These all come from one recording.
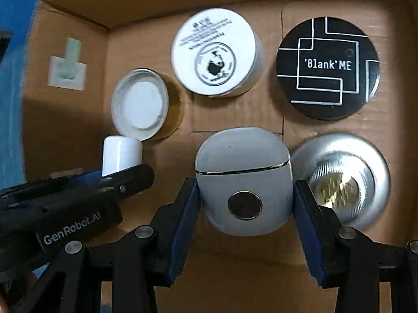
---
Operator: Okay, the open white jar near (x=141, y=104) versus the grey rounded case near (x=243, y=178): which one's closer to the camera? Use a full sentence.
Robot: Weighing the open white jar near (x=141, y=104) against the grey rounded case near (x=243, y=178) for camera distance, the nearer is the grey rounded case.
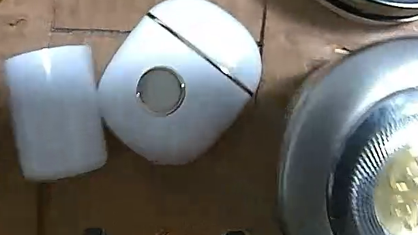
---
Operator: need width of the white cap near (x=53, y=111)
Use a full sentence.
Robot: Edge to edge, the white cap near (x=53, y=111) spans 2.9 cm.
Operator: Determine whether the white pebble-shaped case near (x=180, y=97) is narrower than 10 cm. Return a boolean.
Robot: True
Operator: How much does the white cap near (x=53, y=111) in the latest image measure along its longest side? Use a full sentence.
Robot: The true length of the white cap near (x=53, y=111) in the latest image, not its pixel size, is 4.2 cm.
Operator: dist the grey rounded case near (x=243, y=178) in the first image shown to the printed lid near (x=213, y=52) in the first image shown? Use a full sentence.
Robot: The 3D distance between the grey rounded case near (x=243, y=178) in the first image shown and the printed lid near (x=213, y=52) in the first image shown comes to 9.9 cm.
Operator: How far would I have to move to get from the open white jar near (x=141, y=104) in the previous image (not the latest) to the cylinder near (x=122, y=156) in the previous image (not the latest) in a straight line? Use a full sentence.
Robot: Measured in 3D, the distance from the open white jar near (x=141, y=104) in the previous image (not the latest) to the cylinder near (x=122, y=156) in the previous image (not the latest) is 5.3 cm.
